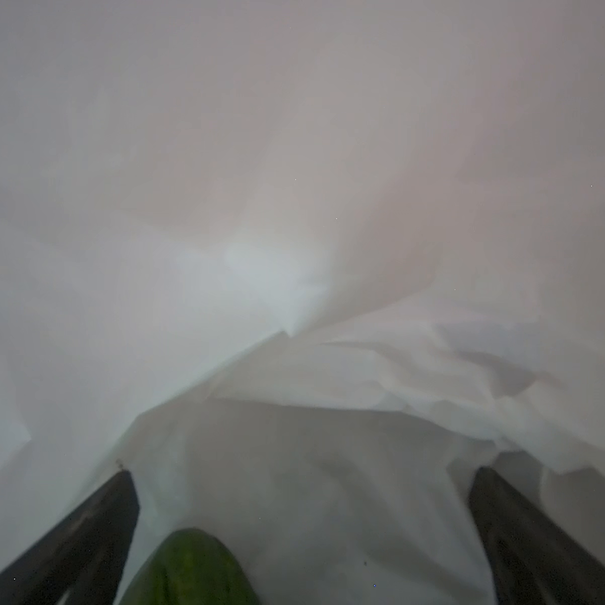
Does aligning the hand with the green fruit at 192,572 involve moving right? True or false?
false
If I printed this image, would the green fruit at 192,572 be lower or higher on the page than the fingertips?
lower
